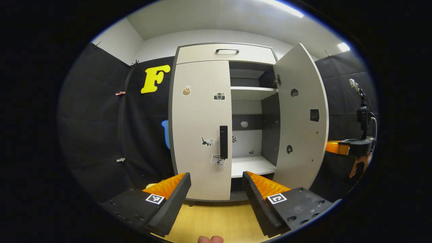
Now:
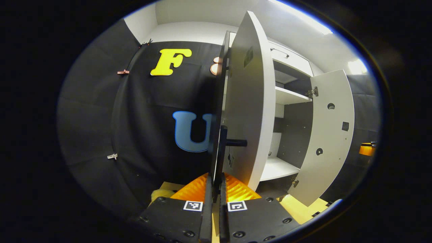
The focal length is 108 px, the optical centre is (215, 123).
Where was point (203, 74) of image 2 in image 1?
hidden
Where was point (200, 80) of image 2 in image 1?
hidden
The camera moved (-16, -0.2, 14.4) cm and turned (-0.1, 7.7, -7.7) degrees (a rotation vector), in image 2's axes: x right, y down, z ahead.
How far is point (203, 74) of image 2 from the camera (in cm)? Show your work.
Match in image 1: hidden, so can't triangulate
Depth by eye ≈ 39.8 cm
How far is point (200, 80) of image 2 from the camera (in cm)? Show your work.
Match in image 1: hidden, so can't triangulate
Depth by eye ≈ 39.8 cm
